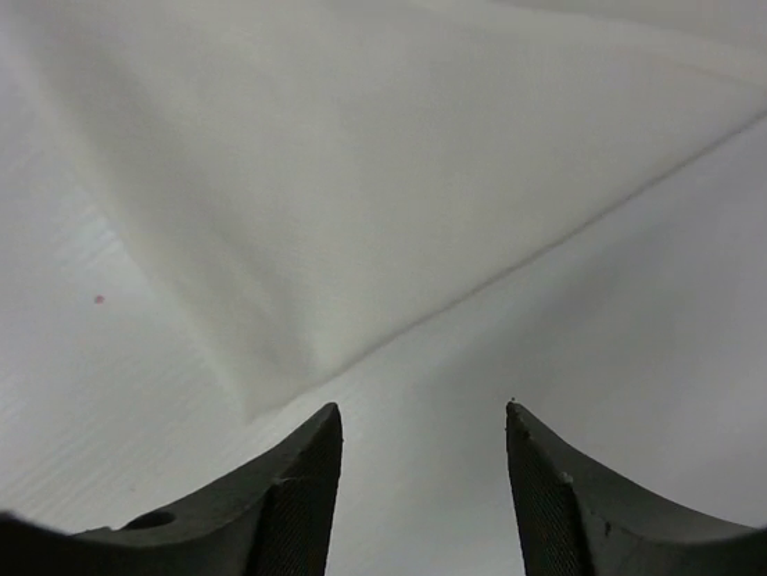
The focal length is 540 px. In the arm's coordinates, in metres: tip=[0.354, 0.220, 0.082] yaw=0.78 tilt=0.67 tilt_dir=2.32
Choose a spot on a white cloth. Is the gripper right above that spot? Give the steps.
White cloth: pixel (321, 170)
Going straight down, the gripper lands at: (417, 350)
Error right in the image ≈ -0.035 m
Error up in the image ≈ 0.071 m
Image right, in the arm's axes = (cos(yaw), sin(yaw)) = (cos(0.78), sin(0.78)) = (0.711, 0.703)
Image up, in the arm's axes = (-sin(yaw), cos(yaw)) = (-0.703, 0.711)
Move = error right × image right + error up × image up = -0.035 × (0.711, 0.703) + 0.071 × (-0.703, 0.711) = (-0.075, 0.026) m
Goal = tip + move = (0.354, 0.220) + (-0.075, 0.026) = (0.279, 0.246) m
Length of the move = √((-0.075)² + 0.026²) = 0.079 m
Lined up (within 0.02 m)? 0.079 ≥ 0.02, so no
